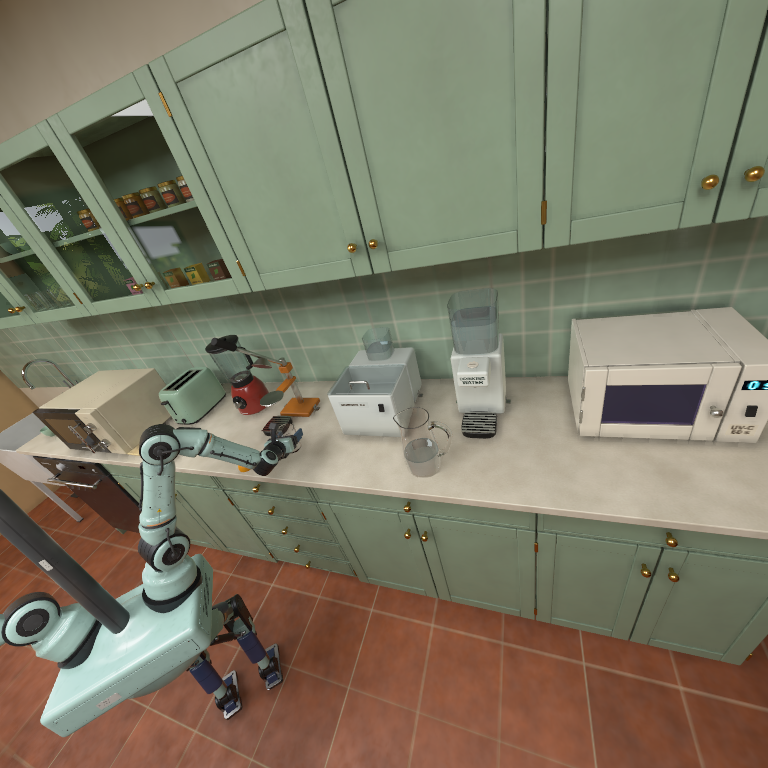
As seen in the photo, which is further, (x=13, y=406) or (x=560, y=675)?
(x=13, y=406)

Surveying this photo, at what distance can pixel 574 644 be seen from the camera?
1.391 m

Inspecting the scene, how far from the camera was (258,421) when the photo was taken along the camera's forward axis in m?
1.620

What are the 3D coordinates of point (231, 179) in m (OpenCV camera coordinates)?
(-0.428, -0.574, 0.969)

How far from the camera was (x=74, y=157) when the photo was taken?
1.069 metres

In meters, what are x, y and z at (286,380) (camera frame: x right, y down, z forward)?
(-0.434, -0.016, 1.534)

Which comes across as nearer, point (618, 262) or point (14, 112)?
point (618, 262)

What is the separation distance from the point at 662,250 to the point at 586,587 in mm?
1112

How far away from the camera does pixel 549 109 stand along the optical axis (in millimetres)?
686

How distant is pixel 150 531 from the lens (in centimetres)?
94.3

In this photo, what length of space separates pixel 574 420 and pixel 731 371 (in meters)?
0.410

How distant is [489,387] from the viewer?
121.4 centimetres

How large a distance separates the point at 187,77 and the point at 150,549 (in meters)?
1.228

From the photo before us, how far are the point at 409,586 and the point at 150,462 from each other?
123.2cm

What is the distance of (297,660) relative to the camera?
62.03 inches

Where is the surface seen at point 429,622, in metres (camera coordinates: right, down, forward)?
(0.208, 1.089, 1.575)

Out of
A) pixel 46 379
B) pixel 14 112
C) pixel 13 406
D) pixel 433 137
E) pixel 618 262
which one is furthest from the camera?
pixel 13 406

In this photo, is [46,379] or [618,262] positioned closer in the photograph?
[618,262]

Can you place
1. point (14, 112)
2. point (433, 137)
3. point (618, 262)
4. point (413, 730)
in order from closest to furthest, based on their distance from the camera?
point (433, 137) → point (618, 262) → point (413, 730) → point (14, 112)

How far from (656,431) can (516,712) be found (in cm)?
114.6

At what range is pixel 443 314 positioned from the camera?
1364mm

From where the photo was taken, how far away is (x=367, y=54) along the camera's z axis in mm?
723

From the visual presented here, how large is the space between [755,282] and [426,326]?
100.2 cm
